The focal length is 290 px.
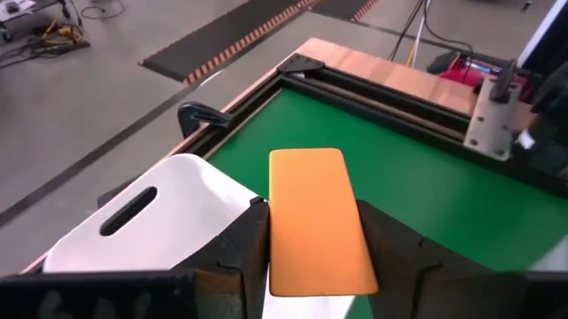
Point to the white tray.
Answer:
(151, 217)

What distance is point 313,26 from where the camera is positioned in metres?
2.297

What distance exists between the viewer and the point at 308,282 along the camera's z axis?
0.086m

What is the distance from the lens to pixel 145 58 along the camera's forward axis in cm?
201.3

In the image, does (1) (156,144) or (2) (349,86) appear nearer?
(2) (349,86)

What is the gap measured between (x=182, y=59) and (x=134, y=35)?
1.699ft

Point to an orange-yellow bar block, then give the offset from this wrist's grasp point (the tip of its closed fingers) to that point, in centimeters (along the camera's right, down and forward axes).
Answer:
(315, 217), offset (0.0, 0.0, -1.1)

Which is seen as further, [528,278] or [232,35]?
[232,35]

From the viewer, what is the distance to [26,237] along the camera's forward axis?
1.208 metres

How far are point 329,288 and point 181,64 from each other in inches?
85.66

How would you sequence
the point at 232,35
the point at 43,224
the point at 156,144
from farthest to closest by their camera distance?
the point at 232,35 → the point at 156,144 → the point at 43,224

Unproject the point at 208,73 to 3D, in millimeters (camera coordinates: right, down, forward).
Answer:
(-530, -603, 1937)

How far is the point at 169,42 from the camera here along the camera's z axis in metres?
2.118

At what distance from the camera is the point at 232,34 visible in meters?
2.225

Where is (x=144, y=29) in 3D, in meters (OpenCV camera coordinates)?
(-1.118, -1.043, 2.238)

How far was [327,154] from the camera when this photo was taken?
0.118 m

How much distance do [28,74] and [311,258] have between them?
2578 mm

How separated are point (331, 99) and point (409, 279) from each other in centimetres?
35.0

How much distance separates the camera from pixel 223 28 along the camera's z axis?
228.2 centimetres
